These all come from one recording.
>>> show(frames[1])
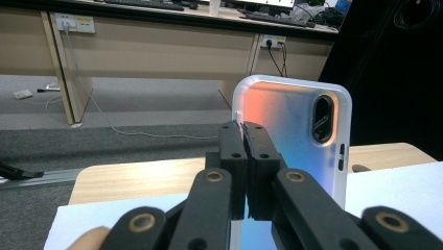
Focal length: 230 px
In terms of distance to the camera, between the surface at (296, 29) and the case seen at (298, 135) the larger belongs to the surface at (296, 29).
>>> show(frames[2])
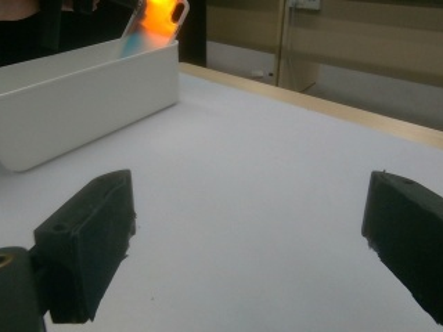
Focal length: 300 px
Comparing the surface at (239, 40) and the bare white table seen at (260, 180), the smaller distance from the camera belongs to the bare white table seen at (260, 180).
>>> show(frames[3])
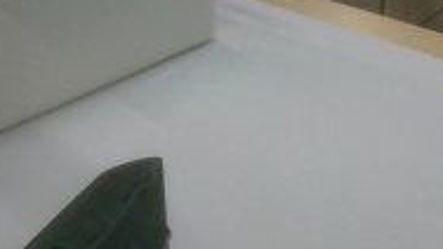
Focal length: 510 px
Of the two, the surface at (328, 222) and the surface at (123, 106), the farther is the surface at (123, 106).
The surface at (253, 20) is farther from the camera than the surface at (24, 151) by 156 mm.
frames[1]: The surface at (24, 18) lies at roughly 1057 mm from the camera.
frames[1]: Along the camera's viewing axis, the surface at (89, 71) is 1315 mm out.
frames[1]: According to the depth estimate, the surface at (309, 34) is 1438 mm from the camera.
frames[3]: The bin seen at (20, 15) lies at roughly 362 mm from the camera.
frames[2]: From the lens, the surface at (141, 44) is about 464 mm away.
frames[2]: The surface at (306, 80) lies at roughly 2088 mm from the camera.
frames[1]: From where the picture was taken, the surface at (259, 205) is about 80 mm away.
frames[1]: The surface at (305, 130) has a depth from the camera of 150 mm.
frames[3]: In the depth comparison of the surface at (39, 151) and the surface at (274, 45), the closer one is the surface at (39, 151).
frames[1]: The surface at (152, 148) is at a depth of 1368 mm.
